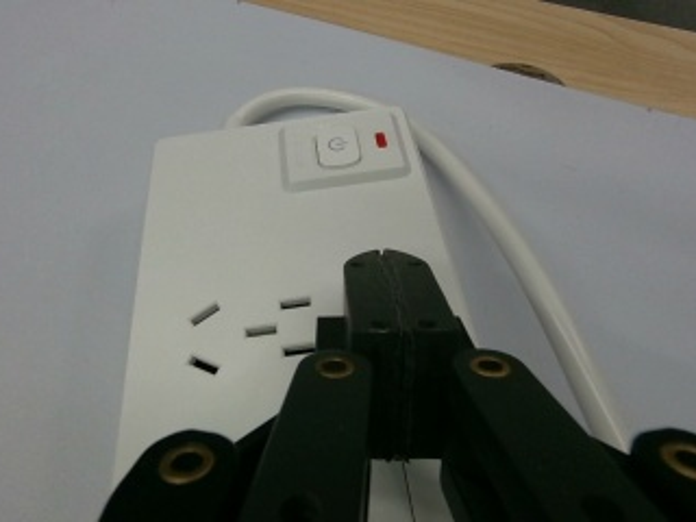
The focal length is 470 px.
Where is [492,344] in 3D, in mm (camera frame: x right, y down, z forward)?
(42, 25, 139)

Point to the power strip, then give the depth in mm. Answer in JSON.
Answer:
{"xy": [240, 251], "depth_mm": 131}

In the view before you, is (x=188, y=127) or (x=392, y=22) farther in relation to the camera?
(x=392, y=22)

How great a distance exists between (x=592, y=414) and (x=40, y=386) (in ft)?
0.493

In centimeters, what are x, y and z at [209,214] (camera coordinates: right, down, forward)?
(-4.1, -1.4, 13.9)

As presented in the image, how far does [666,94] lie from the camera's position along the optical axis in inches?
8.91

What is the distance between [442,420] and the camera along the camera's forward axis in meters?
0.078

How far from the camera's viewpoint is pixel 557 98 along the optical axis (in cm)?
19.6

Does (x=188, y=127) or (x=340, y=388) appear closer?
(x=340, y=388)

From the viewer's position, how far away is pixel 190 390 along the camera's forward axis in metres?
0.111

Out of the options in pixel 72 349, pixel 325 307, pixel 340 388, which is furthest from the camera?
pixel 72 349

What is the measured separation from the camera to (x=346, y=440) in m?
0.057

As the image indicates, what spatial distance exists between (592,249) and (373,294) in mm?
102

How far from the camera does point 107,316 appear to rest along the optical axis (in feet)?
0.498

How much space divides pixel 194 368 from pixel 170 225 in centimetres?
4.7

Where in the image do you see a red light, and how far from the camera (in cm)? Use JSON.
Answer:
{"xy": [381, 138], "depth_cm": 15.0}

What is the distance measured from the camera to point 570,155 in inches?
7.03

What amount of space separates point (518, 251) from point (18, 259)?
168 millimetres

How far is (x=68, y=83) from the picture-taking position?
221 mm
